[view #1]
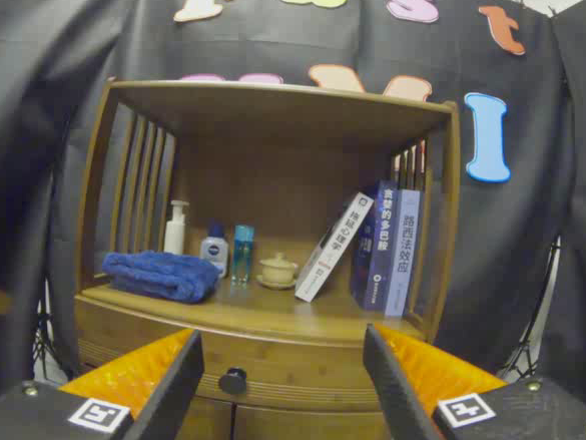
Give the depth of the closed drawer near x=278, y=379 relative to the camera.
I'd say 42 centimetres.
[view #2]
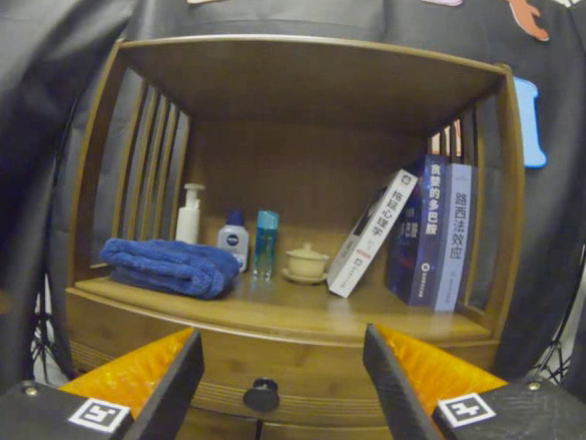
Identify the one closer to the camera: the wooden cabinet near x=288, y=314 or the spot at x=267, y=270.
The wooden cabinet near x=288, y=314 is the nearer one.
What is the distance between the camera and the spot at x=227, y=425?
Somewhere near 33 centimetres.
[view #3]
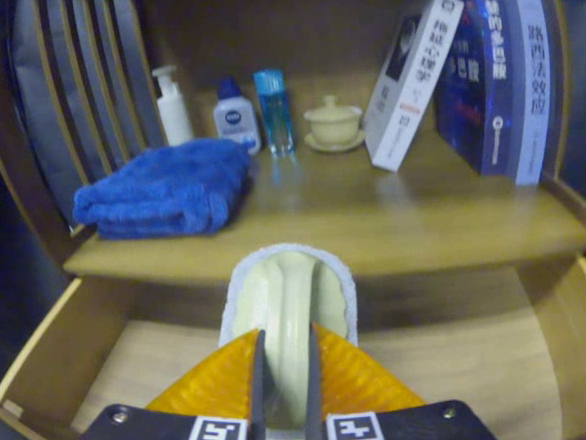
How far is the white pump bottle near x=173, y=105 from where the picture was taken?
Close to 45 centimetres.
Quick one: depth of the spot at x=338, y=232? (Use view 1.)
61 centimetres.
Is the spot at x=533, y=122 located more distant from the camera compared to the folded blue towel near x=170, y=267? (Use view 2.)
yes
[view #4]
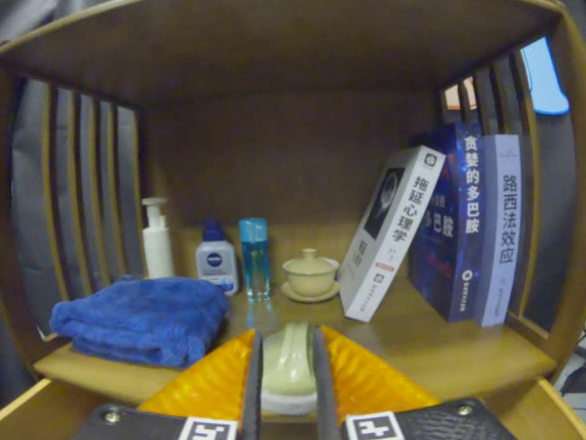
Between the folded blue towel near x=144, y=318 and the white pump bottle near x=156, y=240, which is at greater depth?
the white pump bottle
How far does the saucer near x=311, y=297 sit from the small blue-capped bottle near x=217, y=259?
Roughly 16 centimetres.
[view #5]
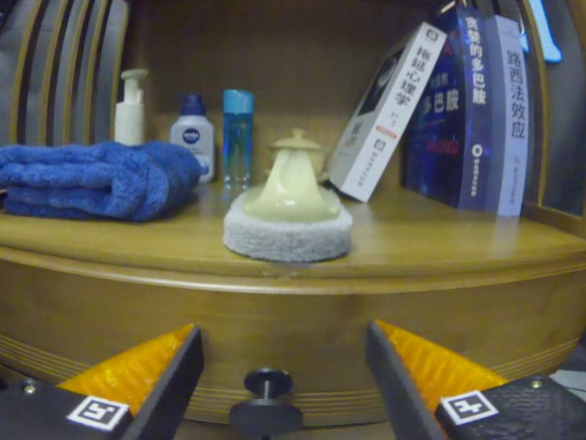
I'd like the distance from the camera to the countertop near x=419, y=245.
That's 21 centimetres.
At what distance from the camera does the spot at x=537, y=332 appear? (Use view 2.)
That's 74 centimetres.
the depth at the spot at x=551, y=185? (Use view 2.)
Roughly 70 centimetres.
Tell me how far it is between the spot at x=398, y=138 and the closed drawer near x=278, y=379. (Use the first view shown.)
They're about 54 centimetres apart.
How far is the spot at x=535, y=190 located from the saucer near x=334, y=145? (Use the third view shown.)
Around 27 centimetres, point to point.
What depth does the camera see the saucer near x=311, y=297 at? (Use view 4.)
46 centimetres.
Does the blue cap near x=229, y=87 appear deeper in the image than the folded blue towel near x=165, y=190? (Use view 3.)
yes
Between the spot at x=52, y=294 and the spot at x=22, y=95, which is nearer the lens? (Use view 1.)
The spot at x=22, y=95, I think.
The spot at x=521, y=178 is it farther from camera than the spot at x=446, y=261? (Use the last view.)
yes
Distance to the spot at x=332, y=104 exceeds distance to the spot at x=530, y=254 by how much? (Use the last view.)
About 30 centimetres.
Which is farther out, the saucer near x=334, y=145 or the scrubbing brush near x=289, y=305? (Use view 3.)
It's the saucer.
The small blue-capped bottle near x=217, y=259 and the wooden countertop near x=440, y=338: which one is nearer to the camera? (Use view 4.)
The wooden countertop is nearer the lens.
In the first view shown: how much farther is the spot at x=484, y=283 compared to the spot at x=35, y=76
It's 25 centimetres farther away.
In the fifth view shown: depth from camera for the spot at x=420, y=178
It's about 42 centimetres away.
